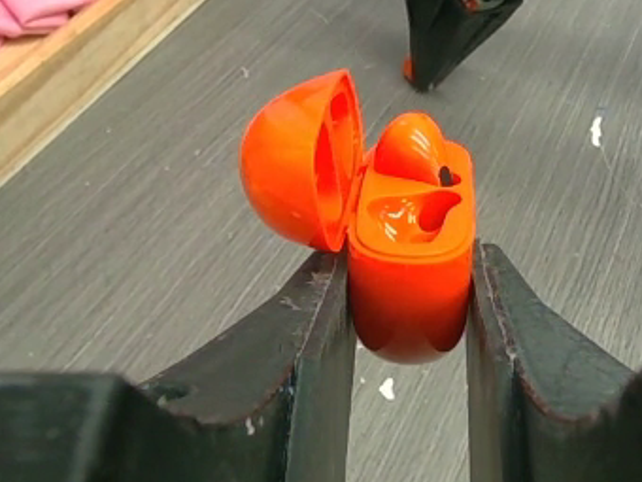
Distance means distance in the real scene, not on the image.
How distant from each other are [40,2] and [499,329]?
1.772ft

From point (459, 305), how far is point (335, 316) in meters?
0.023

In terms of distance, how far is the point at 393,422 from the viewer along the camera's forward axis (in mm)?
338

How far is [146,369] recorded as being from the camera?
0.366 meters

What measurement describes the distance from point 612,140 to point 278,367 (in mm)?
429

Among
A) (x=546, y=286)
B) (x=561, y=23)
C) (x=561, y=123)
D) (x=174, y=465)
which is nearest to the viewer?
(x=174, y=465)

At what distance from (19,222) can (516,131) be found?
302mm

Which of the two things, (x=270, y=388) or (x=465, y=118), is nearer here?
(x=270, y=388)

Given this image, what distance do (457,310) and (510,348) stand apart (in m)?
0.033

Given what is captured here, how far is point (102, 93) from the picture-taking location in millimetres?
516

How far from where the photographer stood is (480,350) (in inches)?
3.97

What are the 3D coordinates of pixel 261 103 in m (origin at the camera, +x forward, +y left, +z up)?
(0.503, 0.039, 0.093)

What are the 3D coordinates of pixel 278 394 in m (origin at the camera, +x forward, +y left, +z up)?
(0.076, 0.004, -0.015)

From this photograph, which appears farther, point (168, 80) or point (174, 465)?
point (168, 80)

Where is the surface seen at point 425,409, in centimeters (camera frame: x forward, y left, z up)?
(34.1, -4.8, -7.6)

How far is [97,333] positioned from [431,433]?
0.555 ft

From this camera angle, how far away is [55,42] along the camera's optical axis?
46.9cm

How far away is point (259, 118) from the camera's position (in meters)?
0.121

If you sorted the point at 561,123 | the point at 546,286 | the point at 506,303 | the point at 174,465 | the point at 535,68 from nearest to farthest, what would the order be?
1. the point at 174,465
2. the point at 506,303
3. the point at 546,286
4. the point at 561,123
5. the point at 535,68

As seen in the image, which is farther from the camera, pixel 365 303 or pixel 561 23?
pixel 561 23

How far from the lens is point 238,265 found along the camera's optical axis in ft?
1.333

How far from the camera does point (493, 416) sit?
3.36 inches

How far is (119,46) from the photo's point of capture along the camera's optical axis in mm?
521
